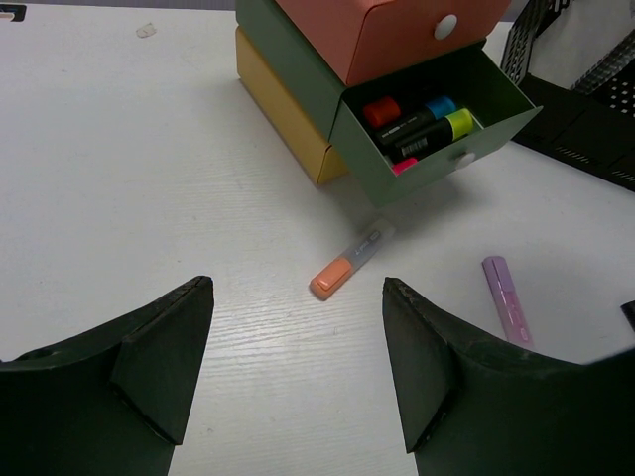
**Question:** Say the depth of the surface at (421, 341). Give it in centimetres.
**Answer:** approx. 9.4 cm

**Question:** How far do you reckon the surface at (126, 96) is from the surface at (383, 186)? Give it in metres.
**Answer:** approx. 0.349 m

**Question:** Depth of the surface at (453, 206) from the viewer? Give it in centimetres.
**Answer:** approx. 47.7 cm

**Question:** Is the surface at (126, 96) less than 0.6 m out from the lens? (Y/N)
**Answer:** Y

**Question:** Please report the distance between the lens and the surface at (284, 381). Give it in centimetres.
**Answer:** approx. 35.9 cm

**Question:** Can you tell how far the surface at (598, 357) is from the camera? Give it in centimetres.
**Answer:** approx. 41.5 cm

